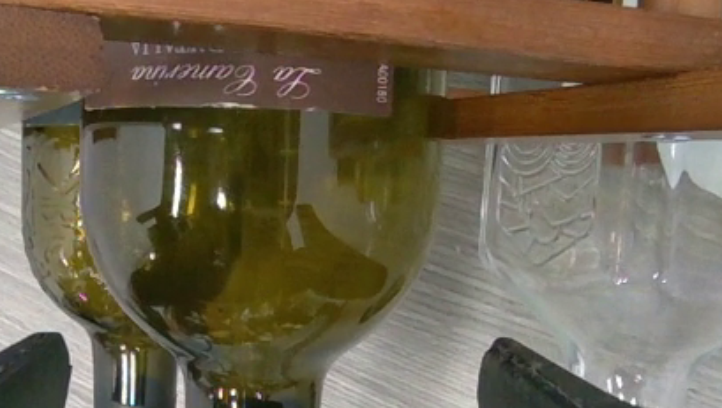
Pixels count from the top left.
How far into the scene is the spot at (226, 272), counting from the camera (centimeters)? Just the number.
13.5
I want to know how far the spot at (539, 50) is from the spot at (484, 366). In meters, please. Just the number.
0.064
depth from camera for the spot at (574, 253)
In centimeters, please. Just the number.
19.2
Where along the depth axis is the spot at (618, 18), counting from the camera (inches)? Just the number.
4.5
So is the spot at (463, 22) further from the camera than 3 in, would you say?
yes
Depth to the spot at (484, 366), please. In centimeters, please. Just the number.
14.7
